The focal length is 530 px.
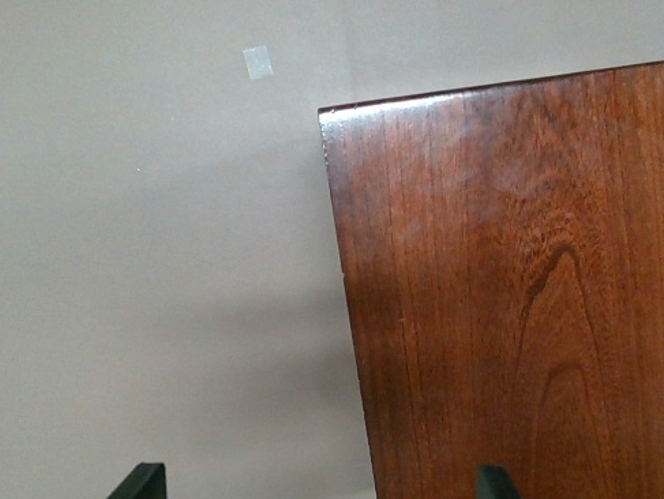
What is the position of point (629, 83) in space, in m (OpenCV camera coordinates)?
(0.198, -0.110, 0.347)

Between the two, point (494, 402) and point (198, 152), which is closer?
point (494, 402)

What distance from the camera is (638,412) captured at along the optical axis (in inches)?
15.03

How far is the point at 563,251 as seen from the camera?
1.193 feet

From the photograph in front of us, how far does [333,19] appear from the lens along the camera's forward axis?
54.3 cm

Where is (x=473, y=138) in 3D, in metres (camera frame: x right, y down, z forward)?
(0.095, -0.074, 0.353)

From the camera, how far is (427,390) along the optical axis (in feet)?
1.244

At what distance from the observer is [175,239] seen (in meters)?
0.578

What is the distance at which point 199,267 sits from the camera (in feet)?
1.910

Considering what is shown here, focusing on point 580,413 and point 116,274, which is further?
point 116,274

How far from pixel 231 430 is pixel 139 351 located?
5.43 inches

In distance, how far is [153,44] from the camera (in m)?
0.549

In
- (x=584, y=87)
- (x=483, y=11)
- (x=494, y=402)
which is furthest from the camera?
(x=483, y=11)

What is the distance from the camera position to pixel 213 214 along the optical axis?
573 mm

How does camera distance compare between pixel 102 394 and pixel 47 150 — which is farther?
pixel 102 394

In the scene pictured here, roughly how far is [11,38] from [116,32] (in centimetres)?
10.4

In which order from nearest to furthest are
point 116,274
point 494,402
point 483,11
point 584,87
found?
point 584,87 → point 494,402 → point 483,11 → point 116,274

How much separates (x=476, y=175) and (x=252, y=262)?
29.7cm

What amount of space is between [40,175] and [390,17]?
1.307 feet

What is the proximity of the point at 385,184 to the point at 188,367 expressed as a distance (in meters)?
0.359

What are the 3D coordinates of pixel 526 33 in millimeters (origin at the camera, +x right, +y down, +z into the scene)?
(200, -221, 543)

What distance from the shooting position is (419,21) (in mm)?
543

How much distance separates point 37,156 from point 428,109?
1.406 ft
